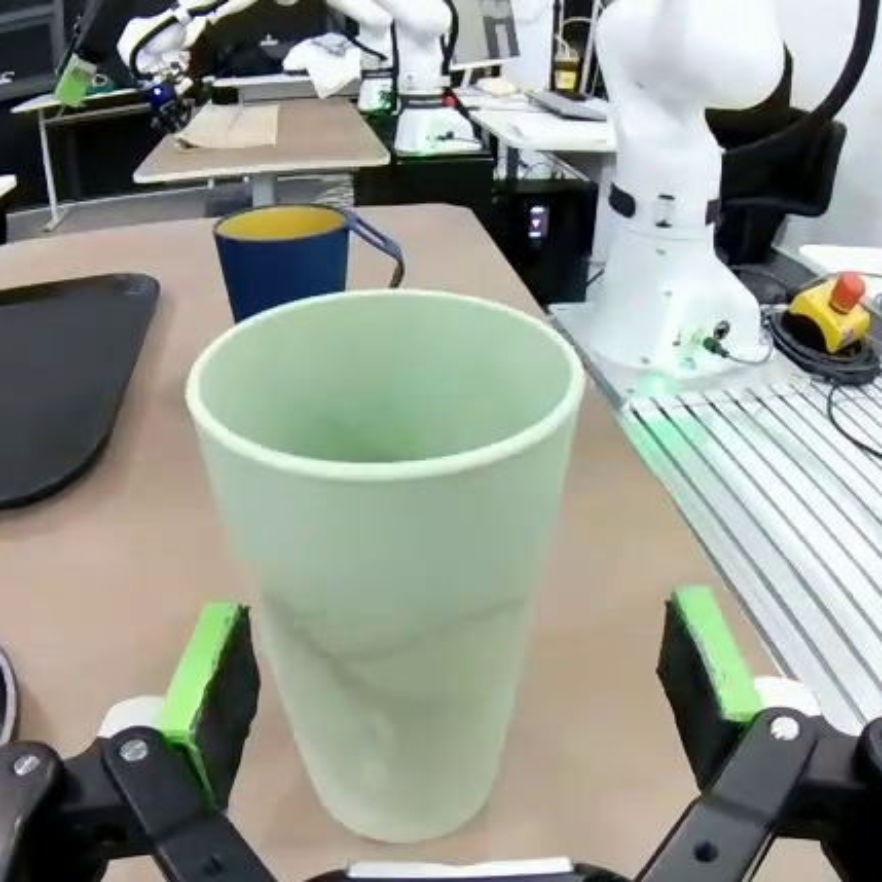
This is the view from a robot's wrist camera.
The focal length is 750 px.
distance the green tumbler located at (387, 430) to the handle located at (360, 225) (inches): 9.3
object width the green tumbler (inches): 2.8
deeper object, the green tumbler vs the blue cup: blue cup
